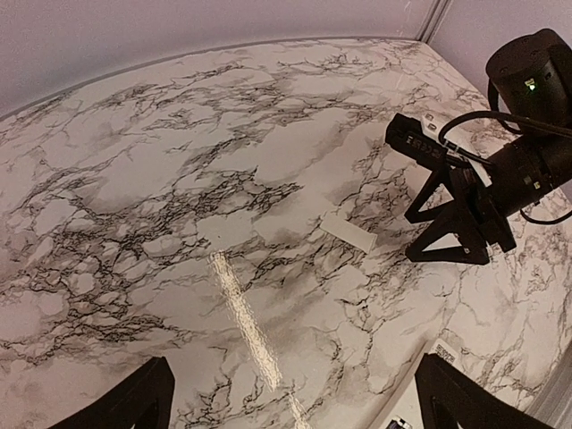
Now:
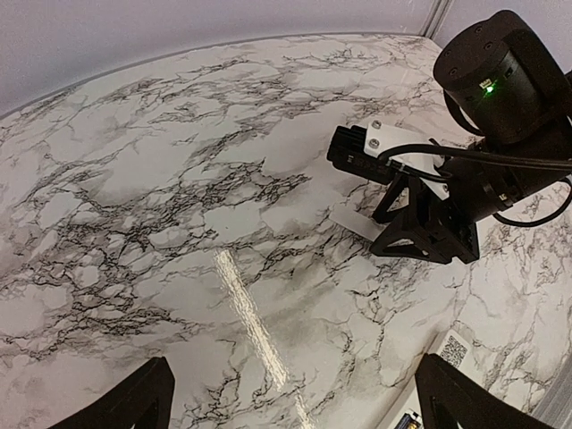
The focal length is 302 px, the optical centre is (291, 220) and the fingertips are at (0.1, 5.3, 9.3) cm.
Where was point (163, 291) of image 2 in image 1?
[156, 299]
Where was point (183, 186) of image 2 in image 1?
[176, 194]
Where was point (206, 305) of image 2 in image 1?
[198, 313]
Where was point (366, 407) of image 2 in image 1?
[355, 414]
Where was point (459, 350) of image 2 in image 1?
[447, 359]
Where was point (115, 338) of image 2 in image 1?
[110, 344]
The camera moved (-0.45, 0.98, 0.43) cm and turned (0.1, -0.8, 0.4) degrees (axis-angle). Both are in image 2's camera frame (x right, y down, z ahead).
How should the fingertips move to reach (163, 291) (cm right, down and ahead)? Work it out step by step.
Same point in image 1: (156, 299)
Lens distortion: too large to triangulate
Estimated depth ~ 24.9 cm
Right of the camera ~ -11.5 cm
Down from the camera ~ 6.3 cm
Offset = (right, down, depth) - fingertips = (-11.5, 6.3, 24.9) - (0.1, 5.3, 9.3) = (-11.6, 1.0, 15.6) cm
Would the fingertips close on that exact spot? no
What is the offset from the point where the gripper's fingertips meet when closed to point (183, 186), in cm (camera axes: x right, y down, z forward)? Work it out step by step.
Same point in image 1: (176, 194)
Lens distortion: small
Without the rotation = (176, 194) rotated by (-0.1, 0.8, -0.4) degrees = (181, 195)
Shift in y = 195 - 186 = 9 px, too small to triangulate
Estimated depth ~ 30.7 cm
Right of the camera ~ -11.5 cm
Down from the camera ~ -3.7 cm
Offset = (right, down, depth) - fingertips = (-11.5, -3.7, 30.7) - (0.1, 5.3, 9.3) = (-11.6, -9.0, 21.4) cm
Would the fingertips close on that exact spot? no
